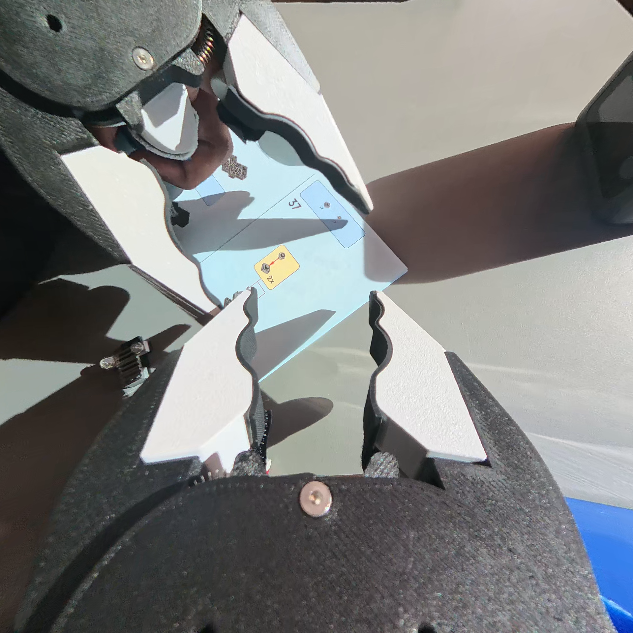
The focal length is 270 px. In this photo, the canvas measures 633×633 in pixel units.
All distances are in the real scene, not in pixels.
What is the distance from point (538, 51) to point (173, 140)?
241 mm

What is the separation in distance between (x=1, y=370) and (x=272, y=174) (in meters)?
0.261

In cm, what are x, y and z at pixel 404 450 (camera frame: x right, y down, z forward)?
(2.2, 3.4, 6.7)

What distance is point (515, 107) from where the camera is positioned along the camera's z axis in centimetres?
17.3

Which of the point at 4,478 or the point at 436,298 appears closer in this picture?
the point at 436,298

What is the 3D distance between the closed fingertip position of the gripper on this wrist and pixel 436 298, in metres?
0.074

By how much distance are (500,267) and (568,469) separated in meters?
0.110

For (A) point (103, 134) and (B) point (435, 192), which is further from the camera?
(B) point (435, 192)

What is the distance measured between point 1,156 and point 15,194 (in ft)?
0.082

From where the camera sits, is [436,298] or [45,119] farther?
[436,298]

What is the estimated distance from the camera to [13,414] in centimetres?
19.9

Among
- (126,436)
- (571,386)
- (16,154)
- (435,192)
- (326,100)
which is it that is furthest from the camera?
(326,100)

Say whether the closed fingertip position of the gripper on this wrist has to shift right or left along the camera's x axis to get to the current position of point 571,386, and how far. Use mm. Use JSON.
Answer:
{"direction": "right", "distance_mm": 136}

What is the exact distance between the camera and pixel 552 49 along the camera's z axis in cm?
17.6

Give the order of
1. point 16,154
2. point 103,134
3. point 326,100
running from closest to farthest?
point 16,154 < point 103,134 < point 326,100

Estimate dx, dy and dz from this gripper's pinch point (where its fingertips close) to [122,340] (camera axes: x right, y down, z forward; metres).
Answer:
(-0.141, 0.032, 0.041)

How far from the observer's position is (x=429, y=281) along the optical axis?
0.163 m

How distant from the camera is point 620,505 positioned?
12.7cm

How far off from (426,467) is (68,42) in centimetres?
16.3

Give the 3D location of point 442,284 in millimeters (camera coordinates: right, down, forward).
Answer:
(77, -20, 162)

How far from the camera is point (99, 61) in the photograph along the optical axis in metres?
0.088

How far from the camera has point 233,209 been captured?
0.197 meters

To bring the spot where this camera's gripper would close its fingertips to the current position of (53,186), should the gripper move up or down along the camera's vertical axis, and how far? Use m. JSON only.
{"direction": "up", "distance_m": 0.032}

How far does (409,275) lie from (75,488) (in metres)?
0.167

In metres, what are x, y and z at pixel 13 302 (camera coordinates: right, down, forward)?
(-0.247, -0.012, 0.217)

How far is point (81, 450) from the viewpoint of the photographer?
184mm

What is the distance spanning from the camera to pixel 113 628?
0.120ft
